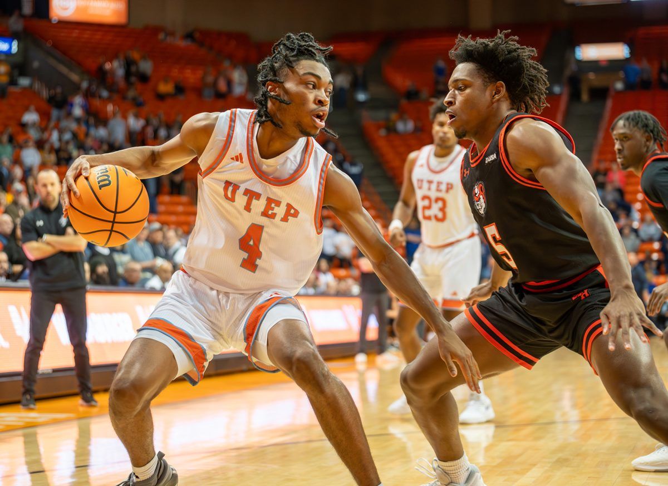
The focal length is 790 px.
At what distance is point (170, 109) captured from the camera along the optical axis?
21828 millimetres

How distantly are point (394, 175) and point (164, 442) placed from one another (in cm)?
1732

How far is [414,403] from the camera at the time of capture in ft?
12.6

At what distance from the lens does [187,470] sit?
4777 mm

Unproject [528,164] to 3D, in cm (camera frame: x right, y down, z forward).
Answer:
(83, -33, 336)

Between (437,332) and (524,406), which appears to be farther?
(524,406)

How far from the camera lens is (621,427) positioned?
5887 millimetres

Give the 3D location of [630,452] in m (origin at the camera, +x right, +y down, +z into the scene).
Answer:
(1.88, 1.33, 5.01)

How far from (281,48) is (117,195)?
3.55ft

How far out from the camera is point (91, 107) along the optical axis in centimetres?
1995

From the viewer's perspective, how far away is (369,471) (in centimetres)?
321

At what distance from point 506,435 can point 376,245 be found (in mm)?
2683

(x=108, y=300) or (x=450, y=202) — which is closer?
(x=450, y=202)

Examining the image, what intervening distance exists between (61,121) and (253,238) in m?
15.8

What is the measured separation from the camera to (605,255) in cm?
293

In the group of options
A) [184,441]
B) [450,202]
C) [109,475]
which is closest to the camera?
[109,475]

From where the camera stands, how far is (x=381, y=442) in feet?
18.1

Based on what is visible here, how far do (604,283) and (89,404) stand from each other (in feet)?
17.6

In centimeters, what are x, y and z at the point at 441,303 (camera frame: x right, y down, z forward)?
(94, 52, 688)

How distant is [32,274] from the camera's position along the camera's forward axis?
7.30m

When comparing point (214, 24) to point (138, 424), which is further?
point (214, 24)

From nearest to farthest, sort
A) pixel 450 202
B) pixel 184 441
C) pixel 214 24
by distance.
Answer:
pixel 184 441 < pixel 450 202 < pixel 214 24

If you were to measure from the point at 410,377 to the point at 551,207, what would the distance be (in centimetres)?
103
